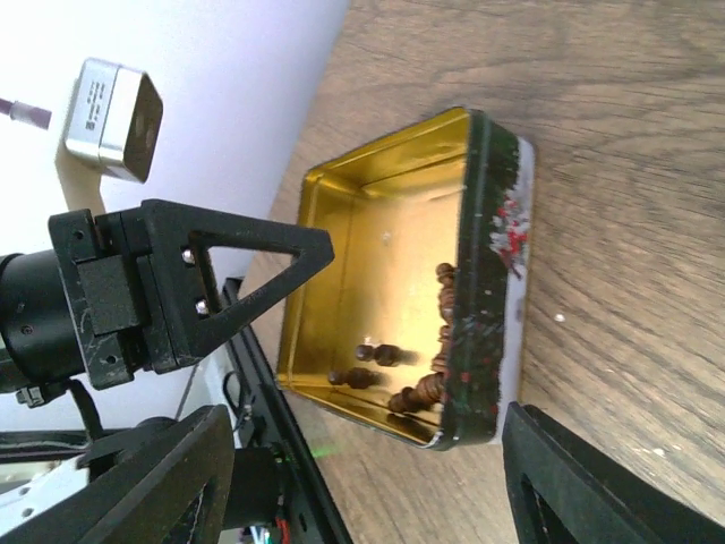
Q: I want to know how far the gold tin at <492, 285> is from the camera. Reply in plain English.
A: Along the camera's viewing axis, the gold tin at <492, 285> is 217 mm out.
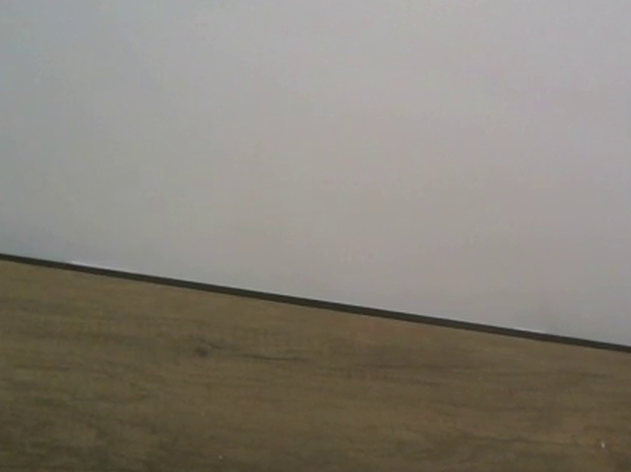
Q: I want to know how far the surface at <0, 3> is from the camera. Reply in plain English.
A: Along the camera's viewing axis, the surface at <0, 3> is 517 mm out.
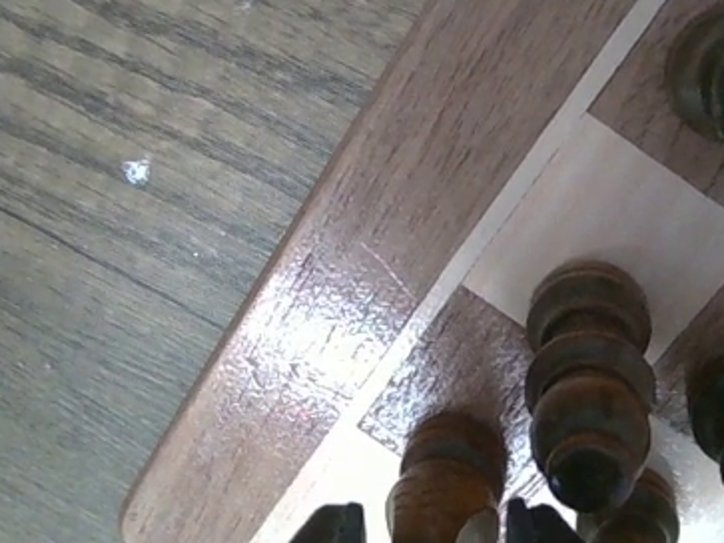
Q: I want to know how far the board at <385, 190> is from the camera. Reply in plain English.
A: Along the camera's viewing axis, the board at <385, 190> is 114 mm out.
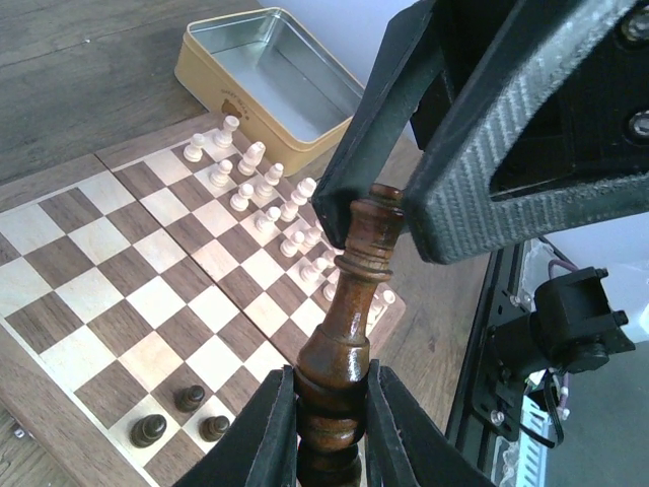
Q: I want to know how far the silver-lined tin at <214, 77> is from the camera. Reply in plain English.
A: Along the camera's viewing axis, the silver-lined tin at <214, 77> is 415 mm out.
